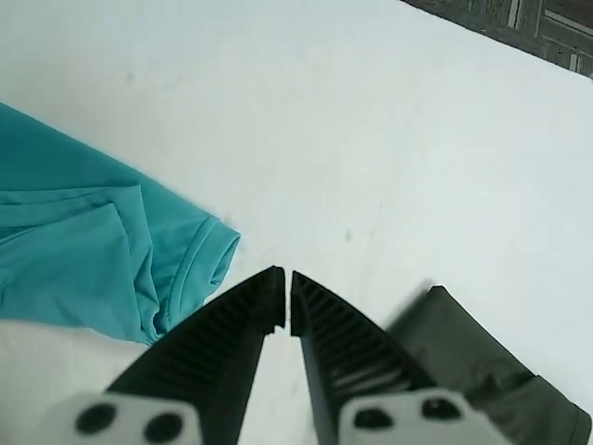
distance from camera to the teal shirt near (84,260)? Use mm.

283 millimeters.

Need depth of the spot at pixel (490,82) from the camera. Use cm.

38 centimeters.

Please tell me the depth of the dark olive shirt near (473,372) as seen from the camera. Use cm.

32 centimeters.

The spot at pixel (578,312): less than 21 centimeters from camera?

No.

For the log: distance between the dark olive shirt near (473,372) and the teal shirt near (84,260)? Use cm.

29 centimeters.

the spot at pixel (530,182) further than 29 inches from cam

No.

